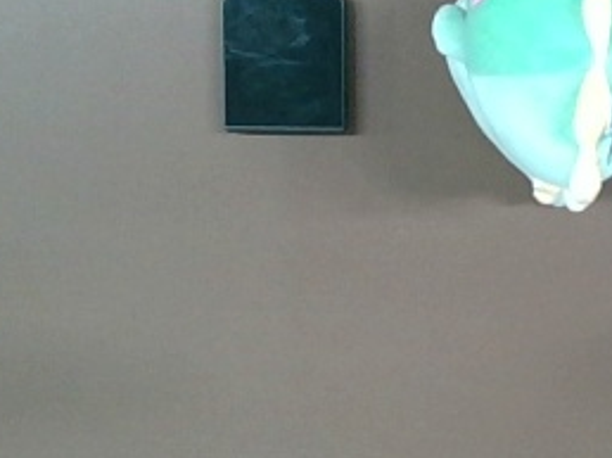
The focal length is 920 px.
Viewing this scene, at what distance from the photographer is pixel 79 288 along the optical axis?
612mm

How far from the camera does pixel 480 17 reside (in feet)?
1.269

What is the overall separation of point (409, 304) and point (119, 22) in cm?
24.6

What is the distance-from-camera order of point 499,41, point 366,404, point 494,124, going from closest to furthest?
point 499,41
point 494,124
point 366,404

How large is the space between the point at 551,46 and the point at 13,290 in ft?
1.310

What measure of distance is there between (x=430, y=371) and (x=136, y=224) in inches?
8.08

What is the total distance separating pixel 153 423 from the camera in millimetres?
623

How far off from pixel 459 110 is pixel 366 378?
0.180 metres

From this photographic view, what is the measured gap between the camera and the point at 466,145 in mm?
550

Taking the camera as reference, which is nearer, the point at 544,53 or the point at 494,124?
the point at 544,53

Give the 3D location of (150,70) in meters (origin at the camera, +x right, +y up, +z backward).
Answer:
(-0.092, 0.097, -0.575)

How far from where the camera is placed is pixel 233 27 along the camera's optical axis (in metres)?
0.547

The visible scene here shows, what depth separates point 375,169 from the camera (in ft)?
1.847

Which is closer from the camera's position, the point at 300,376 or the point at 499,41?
the point at 499,41

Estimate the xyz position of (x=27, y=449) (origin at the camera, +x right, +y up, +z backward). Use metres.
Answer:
(-0.176, -0.142, -0.641)

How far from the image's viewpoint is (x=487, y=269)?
562 mm

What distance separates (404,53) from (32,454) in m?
0.355

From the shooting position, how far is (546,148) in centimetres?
37.6

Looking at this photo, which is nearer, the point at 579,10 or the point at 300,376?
the point at 579,10

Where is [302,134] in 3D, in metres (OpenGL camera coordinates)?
(-0.001, 0.058, -0.561)

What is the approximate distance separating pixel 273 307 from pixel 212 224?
0.212 feet

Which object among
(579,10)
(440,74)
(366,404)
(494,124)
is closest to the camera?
(579,10)

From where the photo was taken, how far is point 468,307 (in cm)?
56.9
